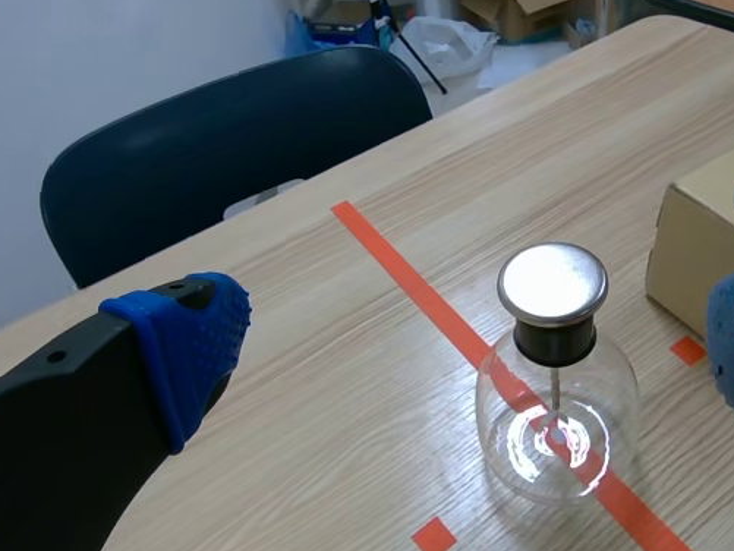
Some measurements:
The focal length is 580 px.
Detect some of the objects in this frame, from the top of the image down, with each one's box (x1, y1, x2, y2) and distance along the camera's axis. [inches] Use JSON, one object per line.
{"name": "white plastic bag", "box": [390, 16, 497, 84], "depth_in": 77.4}
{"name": "dark blue chair", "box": [41, 47, 431, 287], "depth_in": 23.8}
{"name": "glass jar", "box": [476, 243, 639, 506], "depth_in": 11.5}

